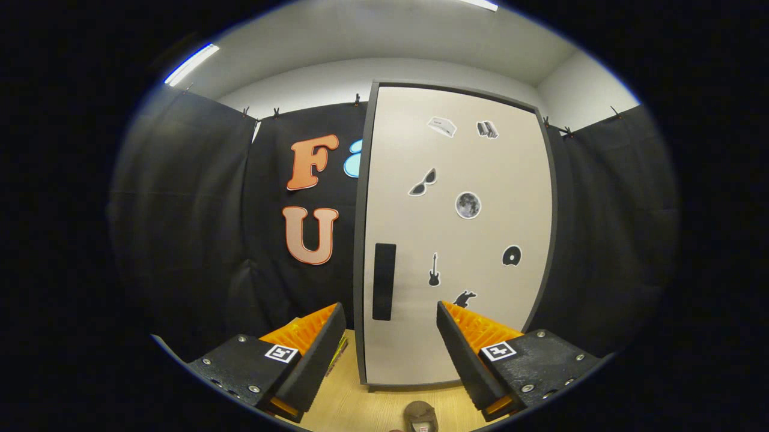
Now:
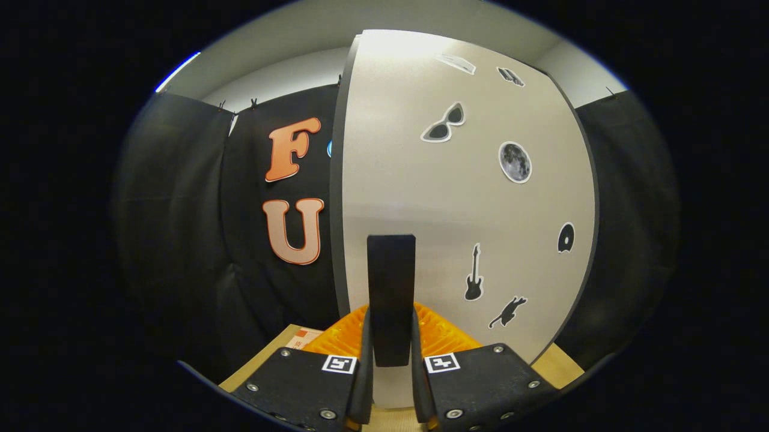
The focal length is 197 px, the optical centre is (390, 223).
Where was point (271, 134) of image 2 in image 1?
[293, 146]
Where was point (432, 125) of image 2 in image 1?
[415, 185]
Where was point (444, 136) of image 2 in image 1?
[422, 192]
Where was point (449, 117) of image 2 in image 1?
[426, 179]
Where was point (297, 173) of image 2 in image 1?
[316, 185]
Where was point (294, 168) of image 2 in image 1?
[313, 180]
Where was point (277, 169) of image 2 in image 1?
[298, 179]
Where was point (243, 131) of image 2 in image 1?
[266, 139]
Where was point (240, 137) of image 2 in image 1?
[263, 145]
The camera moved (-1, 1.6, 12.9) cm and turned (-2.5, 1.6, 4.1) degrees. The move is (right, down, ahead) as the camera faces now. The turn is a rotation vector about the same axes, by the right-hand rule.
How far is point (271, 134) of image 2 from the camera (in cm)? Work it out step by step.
Same point in image 1: (293, 146)
Lens distortion: too large to triangulate
Depth by eye ≈ 71.6 cm
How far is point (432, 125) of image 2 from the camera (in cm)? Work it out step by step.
Same point in image 1: (415, 185)
Lens distortion: too large to triangulate
Depth by eye ≈ 15.8 cm
